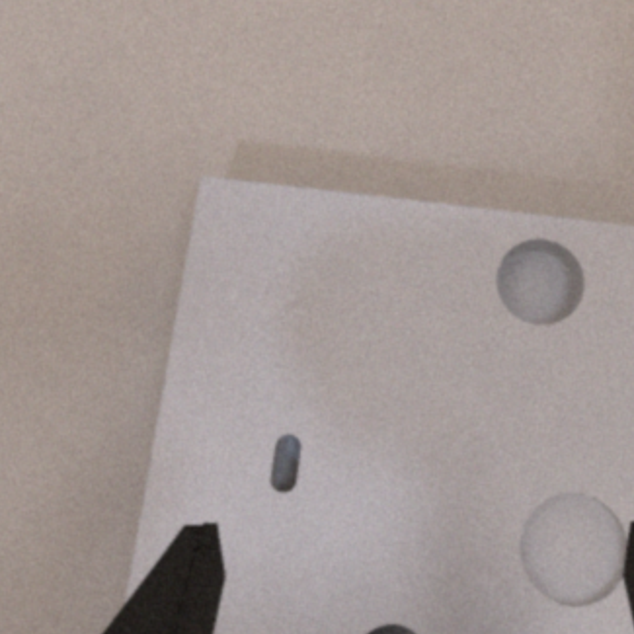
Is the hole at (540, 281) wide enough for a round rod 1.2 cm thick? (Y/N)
Y.

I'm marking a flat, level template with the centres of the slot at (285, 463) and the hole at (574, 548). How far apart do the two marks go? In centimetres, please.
6.4 cm.

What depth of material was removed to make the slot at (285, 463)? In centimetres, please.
1.0 cm.

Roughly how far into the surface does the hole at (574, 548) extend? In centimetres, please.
0.4 cm.

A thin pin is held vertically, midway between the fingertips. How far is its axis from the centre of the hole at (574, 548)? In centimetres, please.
3.5 cm.

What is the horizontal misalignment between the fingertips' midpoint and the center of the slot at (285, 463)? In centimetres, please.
3.1 cm.

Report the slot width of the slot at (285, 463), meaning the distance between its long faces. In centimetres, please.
0.6 cm.

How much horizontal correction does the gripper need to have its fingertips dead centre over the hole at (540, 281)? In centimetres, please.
6.3 cm.

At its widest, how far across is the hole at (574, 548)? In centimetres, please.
2.3 cm.

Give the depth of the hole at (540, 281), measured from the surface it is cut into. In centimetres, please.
1.0 cm.

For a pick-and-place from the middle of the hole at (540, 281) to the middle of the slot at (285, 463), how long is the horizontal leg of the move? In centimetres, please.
7.0 cm.

